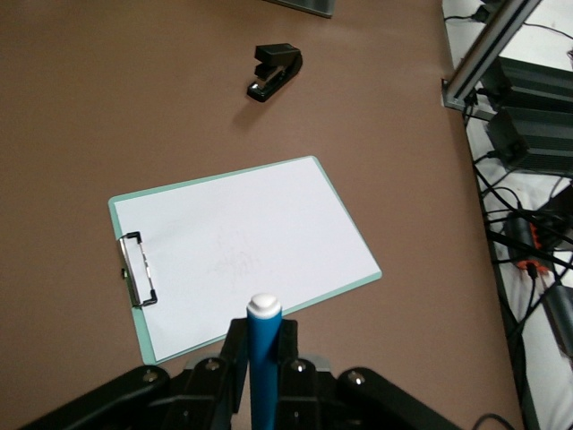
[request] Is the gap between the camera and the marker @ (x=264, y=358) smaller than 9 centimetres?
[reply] no
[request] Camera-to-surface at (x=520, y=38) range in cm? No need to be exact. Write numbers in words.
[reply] one hundred centimetres
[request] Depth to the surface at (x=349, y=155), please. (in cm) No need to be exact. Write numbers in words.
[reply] fifty-eight centimetres
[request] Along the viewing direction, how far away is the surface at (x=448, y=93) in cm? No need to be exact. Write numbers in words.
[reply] seventy-three centimetres
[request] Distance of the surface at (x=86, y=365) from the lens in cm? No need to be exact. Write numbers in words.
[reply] thirty-five centimetres
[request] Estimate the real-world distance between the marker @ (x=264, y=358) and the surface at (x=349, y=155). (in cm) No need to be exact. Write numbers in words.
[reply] forty-eight centimetres
